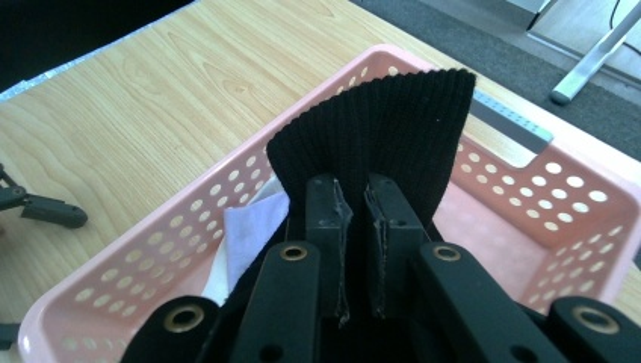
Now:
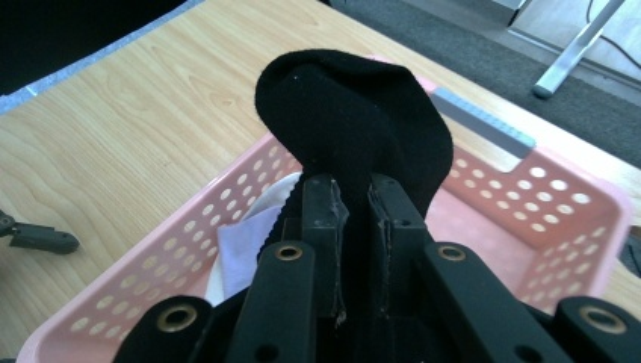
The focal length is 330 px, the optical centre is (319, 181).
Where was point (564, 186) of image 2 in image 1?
[581, 183]
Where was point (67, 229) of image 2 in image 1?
[76, 204]
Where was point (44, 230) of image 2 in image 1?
[55, 203]
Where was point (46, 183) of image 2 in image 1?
[58, 161]
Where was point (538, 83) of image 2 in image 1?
[556, 89]
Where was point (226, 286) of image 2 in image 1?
[230, 269]
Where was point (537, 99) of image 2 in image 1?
[554, 104]
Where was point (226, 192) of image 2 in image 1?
[234, 174]
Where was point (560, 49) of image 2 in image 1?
[580, 55]
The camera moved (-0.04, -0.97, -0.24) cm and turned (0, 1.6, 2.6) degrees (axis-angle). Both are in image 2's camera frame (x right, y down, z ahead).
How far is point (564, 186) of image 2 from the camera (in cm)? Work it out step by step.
In image 1: (581, 183)
Lens distortion: small
Without the rotation = (581, 183) rotated by (0, -1.6, -2.6) degrees = (566, 172)
Shift in y = 172 - 186 = -14 px
Pixels from centre = 172 - 181 = -9 px
Depth = (focal length · move down - pixels from centre · move ahead) / shift = (330 · (-0.97) - (-9) · (-0.24)) / (-14) = (-320.1 - 2.16) / (-14) = -322.26 / (-14) = 23.0 cm
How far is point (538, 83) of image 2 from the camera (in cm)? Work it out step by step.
In image 1: (556, 89)
Lens distortion: small
Without the rotation = (556, 89) rotated by (0, -1.6, -2.6) degrees = (538, 81)
Shift in y = 81 - 83 = -2 px, too small to triangulate
Depth by eye ≈ 119.8 cm
